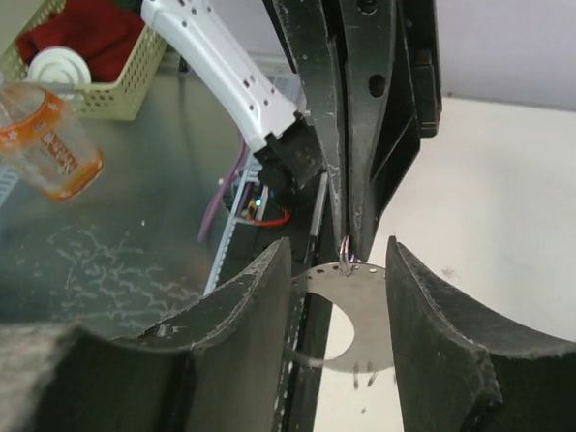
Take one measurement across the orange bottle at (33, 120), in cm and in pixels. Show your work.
Physical size ≈ 9.8 cm
Edges: (0, 156), (56, 96)
Size in pixels = √((56 - 0)² + (156 - 96)²) = 82 px
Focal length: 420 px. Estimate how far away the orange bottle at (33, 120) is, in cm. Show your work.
Depth = focal length · physical size / size in pixels = 420 · 9.8 / 82 = 50.2 cm
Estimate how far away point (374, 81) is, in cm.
18.2
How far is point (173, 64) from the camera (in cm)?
76.2
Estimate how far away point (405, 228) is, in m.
0.595
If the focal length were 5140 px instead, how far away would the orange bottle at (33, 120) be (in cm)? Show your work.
Depth = focal length · physical size / size in pixels = 5140 · 9.8 / 82 = 614.3 cm
